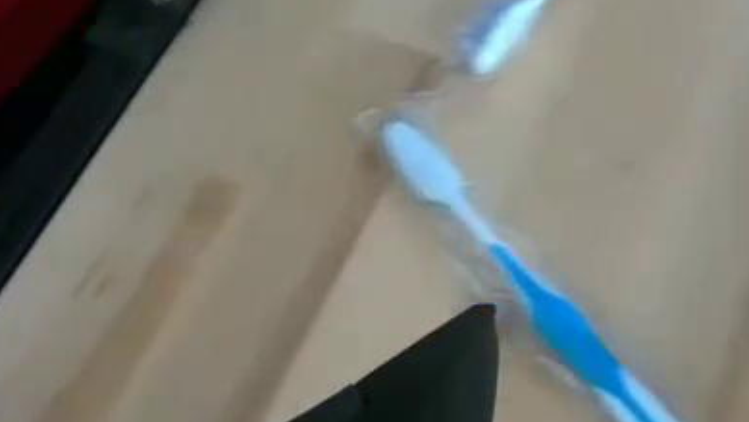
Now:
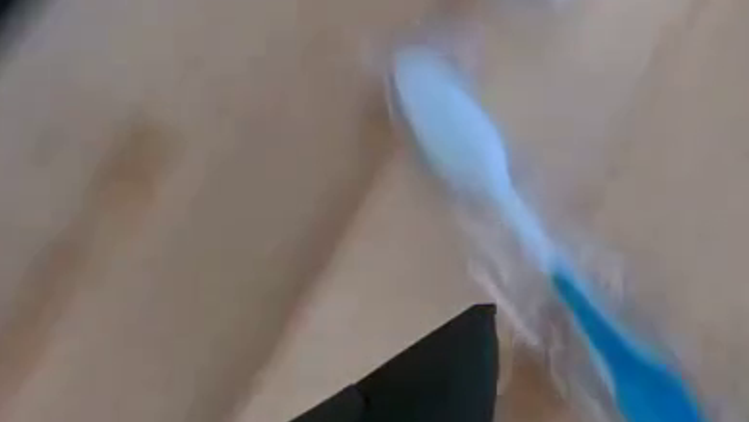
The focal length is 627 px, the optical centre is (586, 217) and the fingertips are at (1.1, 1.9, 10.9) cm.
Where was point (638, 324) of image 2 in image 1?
[551, 278]
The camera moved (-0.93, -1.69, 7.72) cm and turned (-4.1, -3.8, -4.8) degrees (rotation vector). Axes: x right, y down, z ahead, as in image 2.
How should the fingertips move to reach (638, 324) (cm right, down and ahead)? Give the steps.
In image 1: (551, 278)
Lens distortion: small
Corrected for the turn = (551, 278) rotated by (4.1, 3.8, 4.8) degrees = (590, 232)
Disparity in y = 232 - 324 = -92 px
Pixels from centre = 232 - 217 = 15 px
Depth = (focal length * move down - pixels from centre * move ahead) / disparity = (627 * (-1.69) - 15 * 7.72) / (-92) = (-1059.63 - 115.8) / (-92) = -1175.43 / (-92) = 12.8 cm
Right of the camera = (x - centre x) * depth / focal length = (638 - 586) * 12.8 / 627 = 1.1 cm
Down from the camera = (y - centre y) * depth / focal length = (324 - 217) * 12.8 / 627 = 2.2 cm
From the fingertips = (right, down, depth) - fingertips = (1.1, 2.2, 12.8) - (1.1, 1.9, 10.9) = (0.0, 0.3, 1.9) cm
Would the fingertips close on that exact spot? no
